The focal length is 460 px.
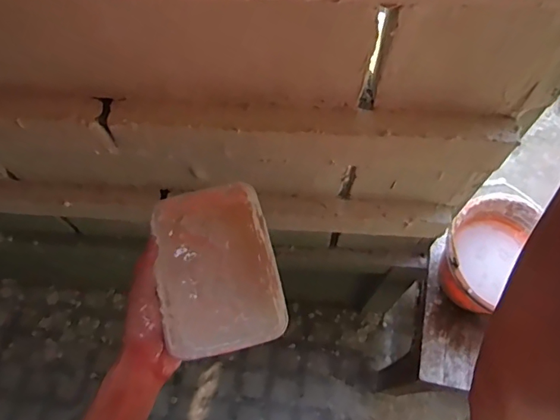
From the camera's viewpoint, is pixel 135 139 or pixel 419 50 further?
pixel 135 139

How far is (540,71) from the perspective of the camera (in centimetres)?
50.0

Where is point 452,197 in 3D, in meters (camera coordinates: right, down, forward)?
(0.299, -0.022, 0.802)

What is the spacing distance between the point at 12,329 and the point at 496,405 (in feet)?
5.12

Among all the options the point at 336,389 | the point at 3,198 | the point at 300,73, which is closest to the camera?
the point at 300,73

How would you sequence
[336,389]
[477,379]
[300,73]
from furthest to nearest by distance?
[336,389] → [300,73] → [477,379]

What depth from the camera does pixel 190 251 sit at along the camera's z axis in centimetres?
47.4

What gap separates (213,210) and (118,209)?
45.9 centimetres

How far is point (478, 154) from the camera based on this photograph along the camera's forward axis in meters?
0.61

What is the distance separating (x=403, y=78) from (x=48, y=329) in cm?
144.5

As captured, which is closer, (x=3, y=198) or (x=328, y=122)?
(x=328, y=122)

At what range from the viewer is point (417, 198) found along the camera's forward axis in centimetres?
80.6

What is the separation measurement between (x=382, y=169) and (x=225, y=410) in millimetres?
1053

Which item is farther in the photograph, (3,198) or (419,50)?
(3,198)

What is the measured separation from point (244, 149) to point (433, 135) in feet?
0.79

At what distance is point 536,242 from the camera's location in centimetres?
32.4

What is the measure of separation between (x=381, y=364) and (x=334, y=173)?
0.94 m

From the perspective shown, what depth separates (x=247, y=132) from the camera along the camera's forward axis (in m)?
0.58

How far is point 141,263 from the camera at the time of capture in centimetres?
43.8

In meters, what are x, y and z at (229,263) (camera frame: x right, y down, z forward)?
(-0.052, 0.055, 0.477)

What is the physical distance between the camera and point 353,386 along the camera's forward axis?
1477mm

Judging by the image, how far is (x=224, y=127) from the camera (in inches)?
23.15

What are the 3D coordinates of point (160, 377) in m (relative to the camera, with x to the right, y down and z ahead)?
(-0.112, 0.156, 0.430)
